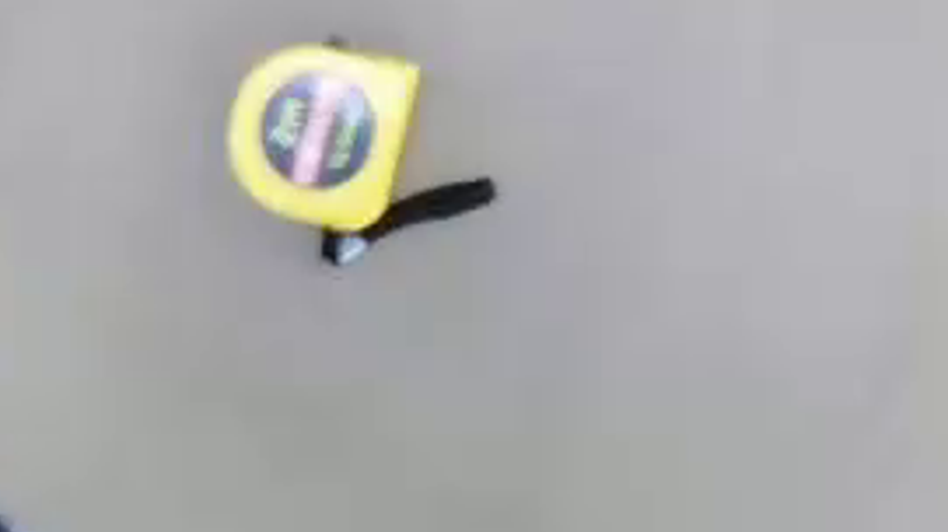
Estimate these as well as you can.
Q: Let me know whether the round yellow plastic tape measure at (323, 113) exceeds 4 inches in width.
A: no
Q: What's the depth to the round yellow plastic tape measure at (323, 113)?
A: roughly 0.416 meters
